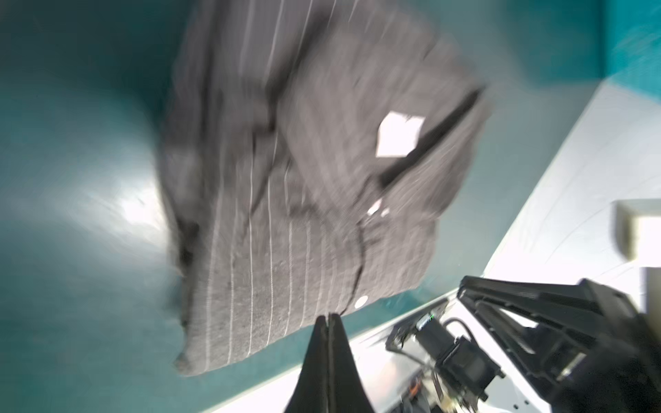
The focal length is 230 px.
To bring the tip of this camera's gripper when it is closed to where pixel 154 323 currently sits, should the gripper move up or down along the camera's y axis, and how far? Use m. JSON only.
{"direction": "down", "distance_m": 0.026}

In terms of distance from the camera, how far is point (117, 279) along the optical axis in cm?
12.9

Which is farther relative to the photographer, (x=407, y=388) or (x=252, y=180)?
(x=407, y=388)

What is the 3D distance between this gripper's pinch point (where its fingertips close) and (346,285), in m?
0.098

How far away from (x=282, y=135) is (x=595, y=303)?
0.232 meters

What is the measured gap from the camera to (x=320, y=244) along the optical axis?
0.522 feet

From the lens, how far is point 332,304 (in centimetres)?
18.9

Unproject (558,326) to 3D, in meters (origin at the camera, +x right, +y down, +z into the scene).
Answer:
(0.164, 0.082, 0.164)

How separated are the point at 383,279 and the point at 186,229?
0.173m

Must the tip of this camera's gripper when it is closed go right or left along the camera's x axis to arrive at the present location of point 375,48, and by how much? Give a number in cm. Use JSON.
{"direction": "right", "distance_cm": 2.5}

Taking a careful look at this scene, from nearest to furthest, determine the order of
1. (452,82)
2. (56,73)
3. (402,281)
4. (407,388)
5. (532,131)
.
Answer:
(56,73), (452,82), (402,281), (532,131), (407,388)

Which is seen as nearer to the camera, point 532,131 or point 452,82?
point 452,82

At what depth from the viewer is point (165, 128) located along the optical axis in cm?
10.9

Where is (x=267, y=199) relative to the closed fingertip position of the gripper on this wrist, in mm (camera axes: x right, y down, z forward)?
(-32, -52, 32)

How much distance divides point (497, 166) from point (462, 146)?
206 millimetres

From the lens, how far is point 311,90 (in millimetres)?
108

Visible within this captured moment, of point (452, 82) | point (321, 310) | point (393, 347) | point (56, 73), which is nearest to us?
point (56, 73)

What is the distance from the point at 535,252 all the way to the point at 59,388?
0.795 metres

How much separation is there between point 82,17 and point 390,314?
0.440 metres

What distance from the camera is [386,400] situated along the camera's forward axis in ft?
2.432

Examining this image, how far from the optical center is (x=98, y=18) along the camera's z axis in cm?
8.4

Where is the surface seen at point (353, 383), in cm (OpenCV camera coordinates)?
(0.7, 4.7, 6.4)

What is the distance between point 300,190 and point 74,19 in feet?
0.345

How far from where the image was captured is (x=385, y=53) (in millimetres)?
121

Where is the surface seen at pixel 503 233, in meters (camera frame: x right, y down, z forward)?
(0.414, 0.070, 0.547)

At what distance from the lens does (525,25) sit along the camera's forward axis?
22.5cm

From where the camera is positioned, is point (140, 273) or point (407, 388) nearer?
point (140, 273)
